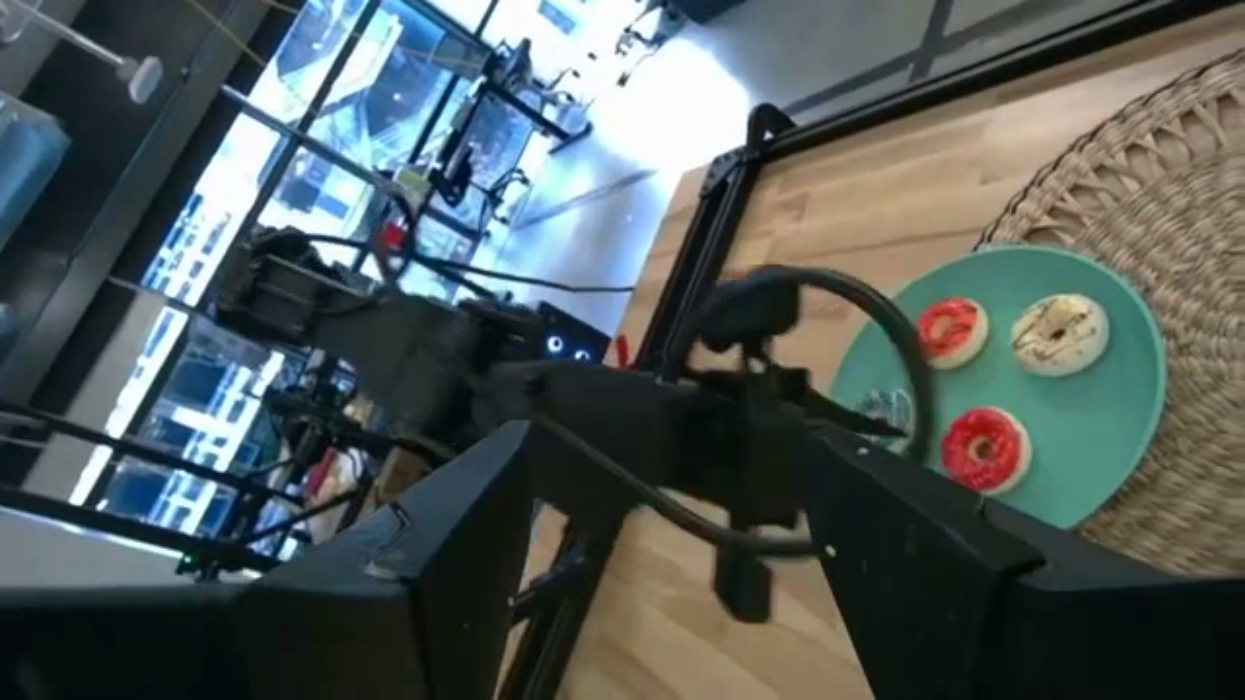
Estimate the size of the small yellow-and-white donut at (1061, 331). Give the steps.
Physical size ≈ 4.8 cm
Edges: (1060, 294), (1060, 376)
Size in the image = 376 - 294 = 82 px
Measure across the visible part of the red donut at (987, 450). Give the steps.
Physical size ≈ 4.6 cm
Edges: (949, 427), (1023, 473)
Size in the image = sqrt((1023 - 949)^2 + (473 - 427)^2) = 87 px
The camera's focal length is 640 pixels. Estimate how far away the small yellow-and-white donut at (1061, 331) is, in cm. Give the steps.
Distance from the camera = focal length * physical size / size in the image = 640 * 4.8 / 82 = 37.5 cm
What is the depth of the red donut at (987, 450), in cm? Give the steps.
Distance from the camera = focal length * physical size / size in the image = 640 * 4.6 / 87 = 33.8 cm
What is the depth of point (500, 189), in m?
4.629
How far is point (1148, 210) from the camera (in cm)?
36.3
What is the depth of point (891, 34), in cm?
210.0
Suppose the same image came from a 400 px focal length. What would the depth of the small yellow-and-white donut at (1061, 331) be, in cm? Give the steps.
Distance from the camera = focal length * physical size / size in the image = 400 * 4.8 / 82 = 23.4 cm
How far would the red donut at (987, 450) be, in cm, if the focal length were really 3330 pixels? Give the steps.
Distance from the camera = focal length * physical size / size in the image = 3330 * 4.6 / 87 = 176.1 cm
